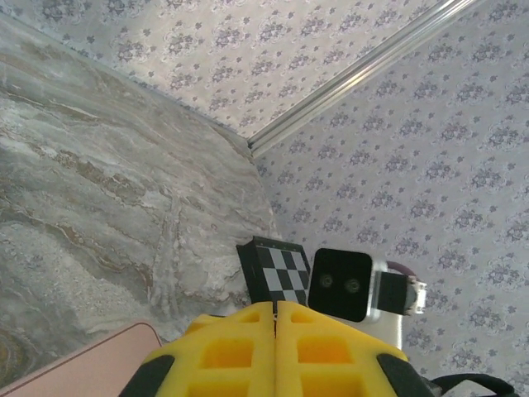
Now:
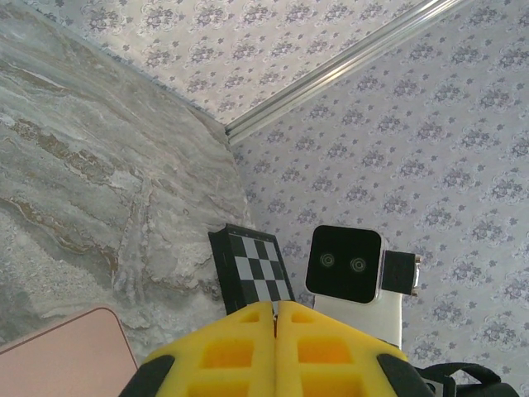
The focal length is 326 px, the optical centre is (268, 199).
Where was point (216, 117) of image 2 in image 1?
[239, 131]
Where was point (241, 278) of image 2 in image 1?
[270, 289]
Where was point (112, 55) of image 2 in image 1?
[139, 82]
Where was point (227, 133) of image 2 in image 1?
[250, 146]
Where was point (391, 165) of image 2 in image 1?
[415, 168]
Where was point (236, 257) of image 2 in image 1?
[264, 269]
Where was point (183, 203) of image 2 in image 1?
[211, 218]
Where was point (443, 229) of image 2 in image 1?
[474, 232]
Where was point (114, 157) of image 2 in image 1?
[145, 178]
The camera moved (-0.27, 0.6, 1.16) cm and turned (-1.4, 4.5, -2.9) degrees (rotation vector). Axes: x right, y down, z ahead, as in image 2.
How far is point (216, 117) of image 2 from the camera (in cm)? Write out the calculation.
In image 1: (239, 131)
Lens distortion: small
With the camera's turn undone = (239, 131) rotated by (1.4, -4.5, 2.9) degrees = (216, 120)
Parallax in y = 120 - 117 = 3 px, too small to triangulate
Estimated depth ≈ 84.6 cm
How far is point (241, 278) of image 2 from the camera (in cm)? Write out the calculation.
In image 1: (270, 289)
Lens distortion: small
With the camera's turn undone = (270, 289) rotated by (1.4, -4.5, 2.9) degrees = (240, 280)
Parallax in y = 280 - 278 = 2 px, too small to triangulate
Estimated depth ≈ 52.1 cm
